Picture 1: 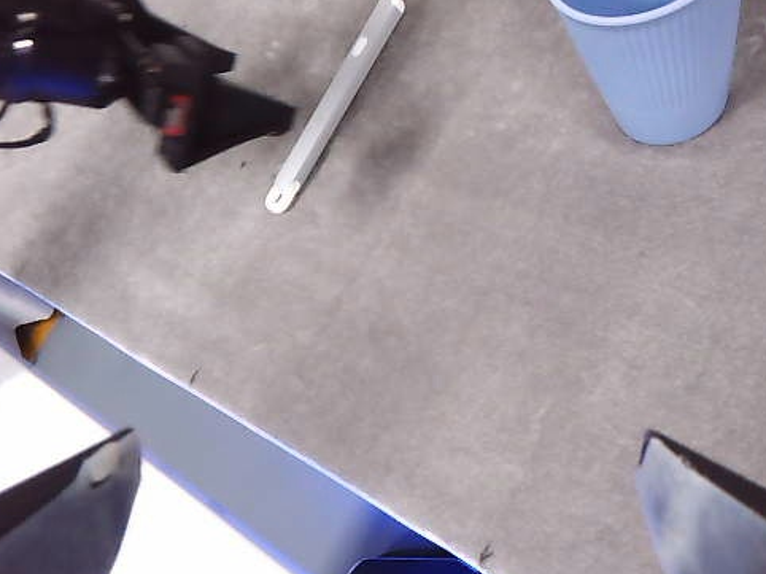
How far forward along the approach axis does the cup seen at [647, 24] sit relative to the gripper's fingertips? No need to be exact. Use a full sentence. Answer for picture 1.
Moving straight along its axis, the tool tip reaches the level of the cup seen at [647, 24] after 19 cm.

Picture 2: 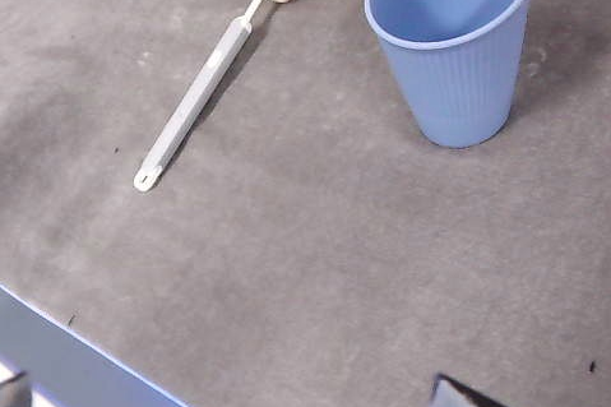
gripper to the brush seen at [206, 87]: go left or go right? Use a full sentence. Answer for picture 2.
The lateral correction needed for the brush seen at [206, 87] is to the left.

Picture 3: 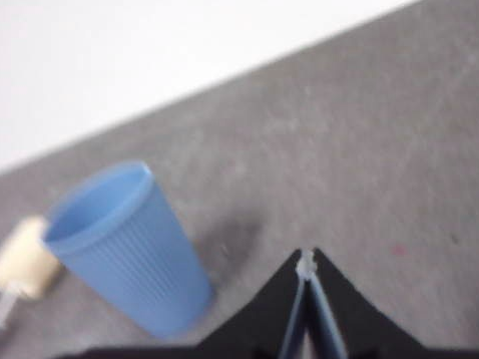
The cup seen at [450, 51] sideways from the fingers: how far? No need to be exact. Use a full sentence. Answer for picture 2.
The lateral offset of the cup seen at [450, 51] from the gripper fingertips is 11 cm to the right.

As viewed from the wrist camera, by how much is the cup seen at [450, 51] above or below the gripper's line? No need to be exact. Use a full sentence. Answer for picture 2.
Aligning the fingers with the cup seen at [450, 51], as seen in the wrist camera, takes a vertical move of 7 cm up.

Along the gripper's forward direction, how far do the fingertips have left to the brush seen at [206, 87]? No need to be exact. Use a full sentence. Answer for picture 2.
Along the gripper's pointing direction, the brush seen at [206, 87] lies ahead of the fingertips by 38 cm.

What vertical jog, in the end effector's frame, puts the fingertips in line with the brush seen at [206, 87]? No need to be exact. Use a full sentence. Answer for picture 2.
On the wrist cam picture, the brush seen at [206, 87] is away from where the fingers aim, vertically, by 5 cm up.

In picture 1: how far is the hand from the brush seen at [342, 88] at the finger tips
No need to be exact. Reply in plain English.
Distance from the fingertips to the brush seen at [342, 88]: 39 cm.

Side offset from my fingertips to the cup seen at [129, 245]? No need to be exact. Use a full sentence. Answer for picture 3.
The sideways correction needed to align the end effector with the cup seen at [129, 245] is 11 cm to the left.

